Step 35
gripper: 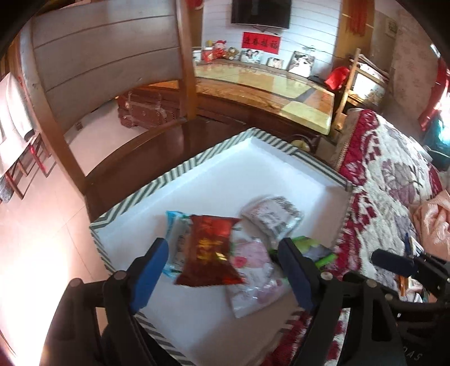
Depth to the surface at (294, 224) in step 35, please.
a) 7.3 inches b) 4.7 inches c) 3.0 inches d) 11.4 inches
a) 7.3 inches
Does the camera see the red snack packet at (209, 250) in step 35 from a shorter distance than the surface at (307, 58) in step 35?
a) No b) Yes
b) Yes
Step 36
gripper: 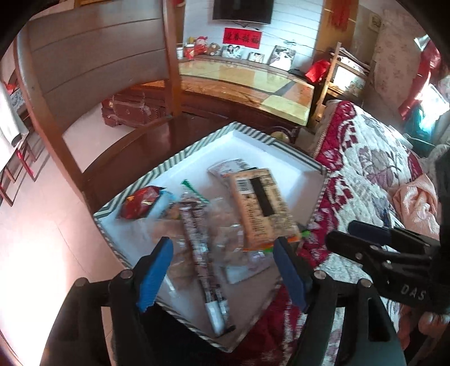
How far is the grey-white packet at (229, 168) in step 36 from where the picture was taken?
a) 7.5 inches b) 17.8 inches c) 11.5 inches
c) 11.5 inches
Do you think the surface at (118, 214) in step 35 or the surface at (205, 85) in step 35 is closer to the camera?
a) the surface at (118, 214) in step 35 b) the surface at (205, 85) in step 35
a) the surface at (118, 214) in step 35
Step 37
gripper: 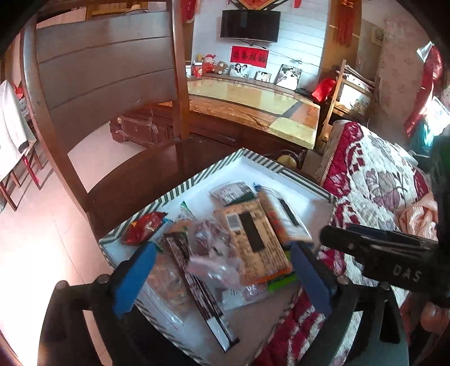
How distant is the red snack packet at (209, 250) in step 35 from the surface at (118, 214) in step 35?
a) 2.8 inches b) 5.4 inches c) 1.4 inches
b) 5.4 inches
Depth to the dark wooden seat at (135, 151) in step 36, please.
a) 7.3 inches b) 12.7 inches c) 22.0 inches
b) 12.7 inches
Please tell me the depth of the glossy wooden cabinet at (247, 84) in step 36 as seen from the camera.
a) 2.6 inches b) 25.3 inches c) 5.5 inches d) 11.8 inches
b) 25.3 inches
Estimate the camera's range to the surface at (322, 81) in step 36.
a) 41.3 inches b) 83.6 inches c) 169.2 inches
a) 41.3 inches
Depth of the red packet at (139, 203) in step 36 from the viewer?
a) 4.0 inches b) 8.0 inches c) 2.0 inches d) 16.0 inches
b) 8.0 inches
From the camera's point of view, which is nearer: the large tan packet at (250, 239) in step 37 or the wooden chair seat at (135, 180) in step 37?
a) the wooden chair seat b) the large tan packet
b) the large tan packet
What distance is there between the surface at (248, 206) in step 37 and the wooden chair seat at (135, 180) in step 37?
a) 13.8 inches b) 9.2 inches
b) 9.2 inches
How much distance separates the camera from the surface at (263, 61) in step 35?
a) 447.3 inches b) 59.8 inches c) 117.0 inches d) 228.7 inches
b) 59.8 inches
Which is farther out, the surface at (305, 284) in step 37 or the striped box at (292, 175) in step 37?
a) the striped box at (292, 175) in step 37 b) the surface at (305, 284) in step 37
a) the striped box at (292, 175) in step 37
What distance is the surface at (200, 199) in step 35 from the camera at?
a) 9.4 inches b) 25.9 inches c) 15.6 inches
a) 9.4 inches
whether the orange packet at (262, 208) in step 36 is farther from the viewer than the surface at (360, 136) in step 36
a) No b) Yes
a) No
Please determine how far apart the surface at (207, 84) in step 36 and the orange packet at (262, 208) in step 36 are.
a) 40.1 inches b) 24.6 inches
b) 24.6 inches
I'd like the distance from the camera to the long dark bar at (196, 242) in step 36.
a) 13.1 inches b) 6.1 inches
b) 6.1 inches
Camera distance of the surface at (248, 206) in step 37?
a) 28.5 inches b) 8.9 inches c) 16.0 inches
b) 8.9 inches
